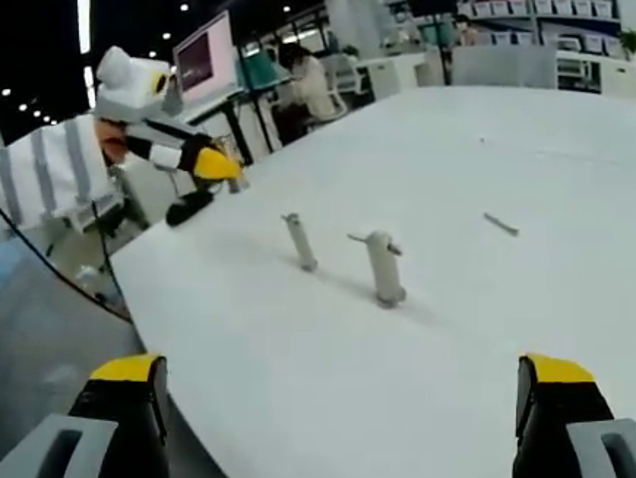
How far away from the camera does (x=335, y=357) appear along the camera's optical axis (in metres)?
0.225

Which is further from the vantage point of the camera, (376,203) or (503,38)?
(503,38)

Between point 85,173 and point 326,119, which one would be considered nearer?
point 85,173

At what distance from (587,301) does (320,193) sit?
0.386 metres

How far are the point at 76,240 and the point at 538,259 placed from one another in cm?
307.0

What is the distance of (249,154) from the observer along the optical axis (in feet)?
3.446

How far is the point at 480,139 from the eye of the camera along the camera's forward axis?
0.489 meters

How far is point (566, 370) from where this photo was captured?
0.236ft

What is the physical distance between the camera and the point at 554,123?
0.473 m

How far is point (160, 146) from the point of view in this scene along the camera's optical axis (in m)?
0.268

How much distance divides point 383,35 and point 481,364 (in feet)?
19.316

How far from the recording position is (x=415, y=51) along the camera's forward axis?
3.746m

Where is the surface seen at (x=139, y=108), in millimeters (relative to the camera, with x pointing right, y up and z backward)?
(-180, 126, -252)

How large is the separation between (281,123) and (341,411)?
253.2 cm

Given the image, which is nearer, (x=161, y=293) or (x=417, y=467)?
(x=417, y=467)

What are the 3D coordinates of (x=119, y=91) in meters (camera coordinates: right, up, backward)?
(-0.202, 0.144, -0.237)

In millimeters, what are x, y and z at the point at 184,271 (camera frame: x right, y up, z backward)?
(-182, -45, -397)

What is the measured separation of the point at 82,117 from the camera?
0.242 metres

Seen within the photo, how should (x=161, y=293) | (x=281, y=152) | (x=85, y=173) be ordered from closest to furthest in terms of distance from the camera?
(x=85, y=173) < (x=161, y=293) < (x=281, y=152)

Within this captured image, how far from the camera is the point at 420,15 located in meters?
2.893

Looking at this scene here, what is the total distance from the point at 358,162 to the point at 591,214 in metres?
0.391

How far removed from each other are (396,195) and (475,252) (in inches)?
6.25

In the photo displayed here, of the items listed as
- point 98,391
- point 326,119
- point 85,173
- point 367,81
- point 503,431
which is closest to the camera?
point 98,391
